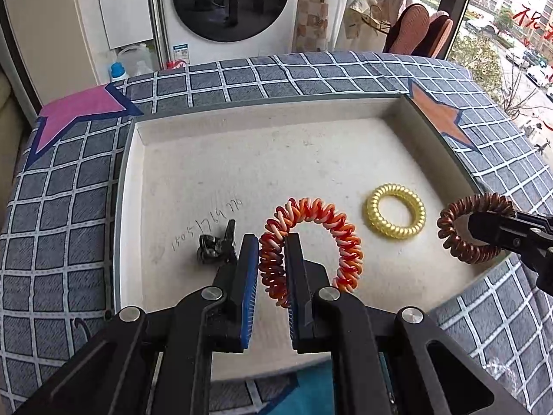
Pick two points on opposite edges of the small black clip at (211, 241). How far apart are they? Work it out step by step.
Physical size ≈ 2.2 cm
Opposite edges: (199, 241), (233, 241)
Size in pixels = 233 - 199 = 34 px
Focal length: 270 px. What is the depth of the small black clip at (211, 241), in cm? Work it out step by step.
Distance from the camera = focal length * physical size / size in pixels = 270 * 2.2 / 34 = 17.5 cm
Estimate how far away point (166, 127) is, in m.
0.232
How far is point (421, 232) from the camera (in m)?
0.201
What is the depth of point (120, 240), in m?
0.150
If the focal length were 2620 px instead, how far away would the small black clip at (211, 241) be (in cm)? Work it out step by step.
Distance from the camera = focal length * physical size / size in pixels = 2620 * 2.2 / 34 = 169.5 cm
